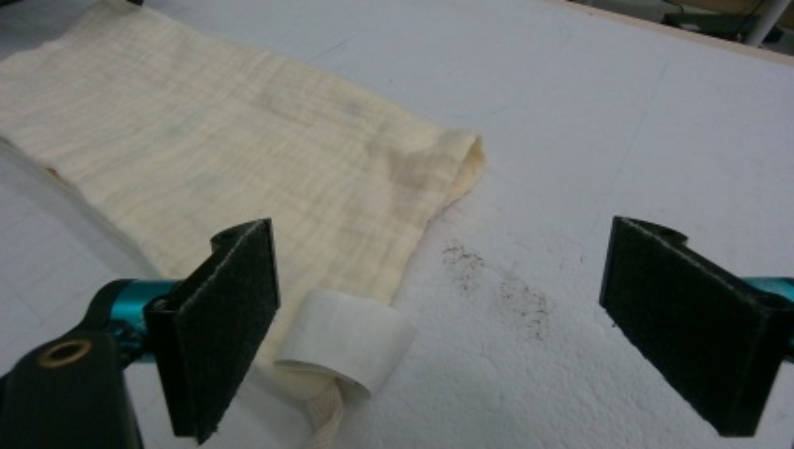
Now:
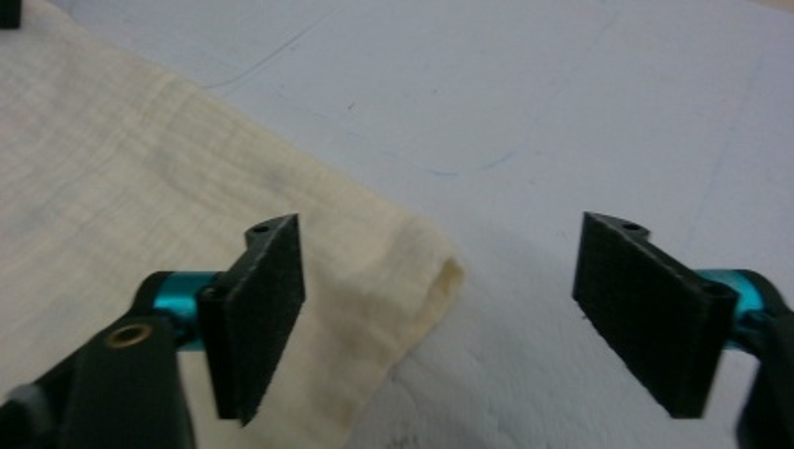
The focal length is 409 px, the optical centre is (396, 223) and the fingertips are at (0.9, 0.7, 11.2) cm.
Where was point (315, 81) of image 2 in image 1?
[363, 65]
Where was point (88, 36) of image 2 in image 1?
[193, 29]
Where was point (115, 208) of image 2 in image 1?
[234, 126]
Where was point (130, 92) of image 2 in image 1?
[236, 62]
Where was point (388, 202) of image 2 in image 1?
[431, 122]
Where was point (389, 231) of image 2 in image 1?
[434, 135]
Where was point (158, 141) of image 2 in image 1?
[261, 90]
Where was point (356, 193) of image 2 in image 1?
[411, 111]
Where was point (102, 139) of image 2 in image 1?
[217, 88]
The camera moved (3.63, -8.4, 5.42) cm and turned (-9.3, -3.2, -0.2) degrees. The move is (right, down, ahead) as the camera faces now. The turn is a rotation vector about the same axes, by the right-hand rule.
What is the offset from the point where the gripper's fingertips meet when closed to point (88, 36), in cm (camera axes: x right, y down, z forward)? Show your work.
In image 1: (193, 29)
Lens distortion: small
Corrected for the turn = (193, 29) rotated by (9.3, 3.2, 0.2) degrees = (204, -54)
Disparity in x = 204 − 88 = 116 px
Pixels from centre = 204 − 396 = -192 px
Depth = (focal length × move right − pixels from centre × move ahead) ÷ disparity = (409 × 3.63 − (-192) × 5.42) ÷ 116 = (1484.67 − (-1040.64)) ÷ 116 = 2525.31 ÷ 116 = 21.8 cm
Right of the camera ≈ -16.6 cm
Down from the camera ≈ -10.1 cm
Offset = (right, down, depth) − fingertips = (-16.6, -10.1, 21.8) − (0.9, 0.7, 11.2) = (-17.5, -10.8, 10.6) cm
Is that point where the fingertips would close? no
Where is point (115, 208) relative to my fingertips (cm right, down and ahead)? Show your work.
In image 1: (234, 126)
Lens distortion: small
Corrected for the turn = (234, 126) rotated by (9.3, 3.2, 0.2) degrees = (253, 55)
Disparity in y = 55 − 208 = -153 px
Pixels from centre = 55 − 223 = -168 px
Depth = (focal length × move down − pixels from centre × move ahead) ÷ disparity = (409 × (-8.4) − (-168) × 5.42) ÷ (-153) = (-3435.6 − (-910.56)) ÷ (-153) = -2525.04 ÷ (-153) = 16.5 cm
Right of the camera ≈ -11.5 cm
Down from the camera ≈ -0.6 cm
Offset = (right, down, depth) − fingertips = (-11.5, -0.6, 16.5) − (0.9, 0.7, 11.2) = (-12.4, -1.3, 5.3) cm
Is that point where the fingertips would close? no
